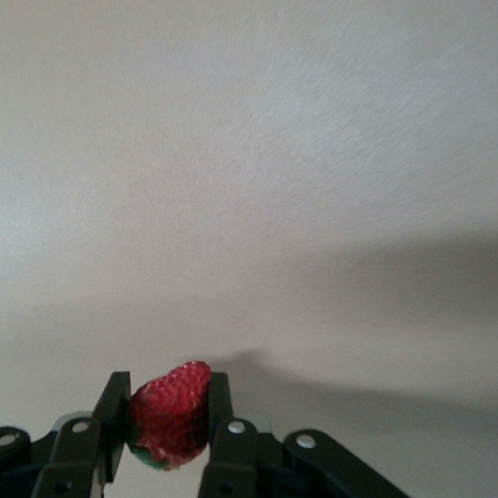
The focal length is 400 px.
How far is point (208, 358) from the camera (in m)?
0.177
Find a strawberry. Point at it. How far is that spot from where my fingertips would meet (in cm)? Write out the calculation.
Where the fingertips would meet: at (171, 396), depth ≈ 16.4 cm
Strawberry: at (169, 413), depth ≈ 13.2 cm
Forward = object depth − fingertip depth = 13.2 − 16.4 = -3.2 cm
Right of the fingertips ≈ 0.2 cm
Down from the fingertips ≈ -0.6 cm
Straight-line distance = √(forward² + right² + down²) = √((-3.2)² + 0.2² + (-0.6)²) = 3.3 cm
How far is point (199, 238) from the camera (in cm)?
16.9
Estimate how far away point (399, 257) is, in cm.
13.3
